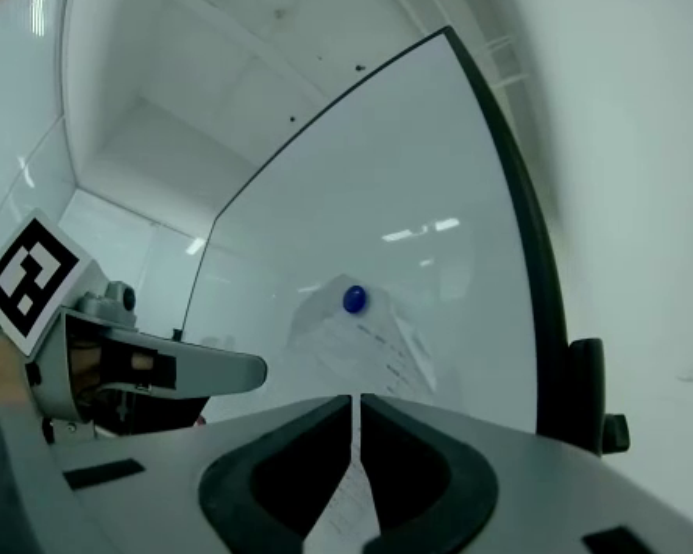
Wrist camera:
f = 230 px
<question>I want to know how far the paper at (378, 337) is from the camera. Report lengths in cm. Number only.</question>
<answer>21.0</answer>
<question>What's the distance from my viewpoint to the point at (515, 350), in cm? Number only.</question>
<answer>12.7</answer>
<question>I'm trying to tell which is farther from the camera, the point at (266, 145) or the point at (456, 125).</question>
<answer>point at (266, 145)</answer>
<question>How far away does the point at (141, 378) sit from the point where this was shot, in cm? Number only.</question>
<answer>11.0</answer>
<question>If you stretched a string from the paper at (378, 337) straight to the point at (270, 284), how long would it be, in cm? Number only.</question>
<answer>24.9</answer>
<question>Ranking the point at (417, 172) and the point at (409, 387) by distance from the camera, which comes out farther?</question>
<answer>point at (417, 172)</answer>
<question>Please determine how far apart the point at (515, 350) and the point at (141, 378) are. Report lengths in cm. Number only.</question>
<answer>23.3</answer>
